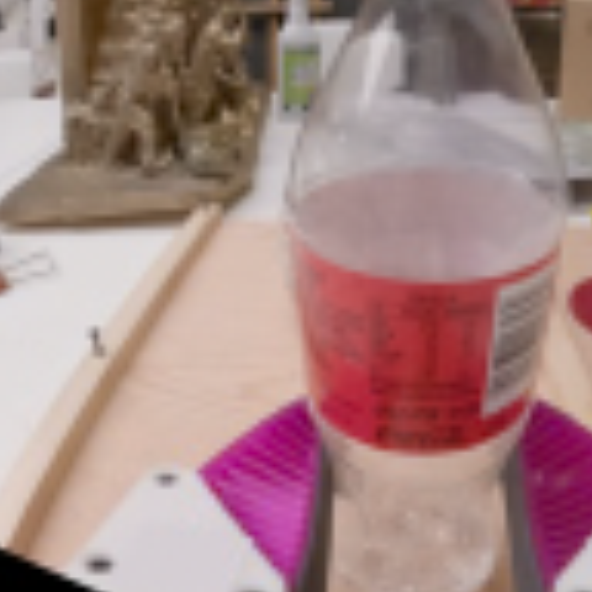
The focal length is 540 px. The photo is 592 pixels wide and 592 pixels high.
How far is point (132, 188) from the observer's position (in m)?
0.50

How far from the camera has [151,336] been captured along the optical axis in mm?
362

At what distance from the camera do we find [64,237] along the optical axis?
1.658 ft

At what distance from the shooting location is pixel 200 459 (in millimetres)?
269

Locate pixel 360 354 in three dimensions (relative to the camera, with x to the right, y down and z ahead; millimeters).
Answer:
(11, 11, 98)

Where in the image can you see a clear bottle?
[422,212]

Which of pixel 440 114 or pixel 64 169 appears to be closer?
pixel 440 114

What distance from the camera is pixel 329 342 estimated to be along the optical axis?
102mm

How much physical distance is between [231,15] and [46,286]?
1.316 feet

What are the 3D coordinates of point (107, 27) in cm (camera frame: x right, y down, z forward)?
(-25.8, -31.9, 59.6)

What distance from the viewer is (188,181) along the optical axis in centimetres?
50.7

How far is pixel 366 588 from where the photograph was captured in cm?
17.2

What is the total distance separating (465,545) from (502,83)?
12.8 cm

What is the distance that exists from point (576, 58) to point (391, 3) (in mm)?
825

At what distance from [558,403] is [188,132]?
42.5cm

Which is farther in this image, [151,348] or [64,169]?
[64,169]

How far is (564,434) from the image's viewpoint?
12.0 cm

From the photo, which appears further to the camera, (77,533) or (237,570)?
(77,533)
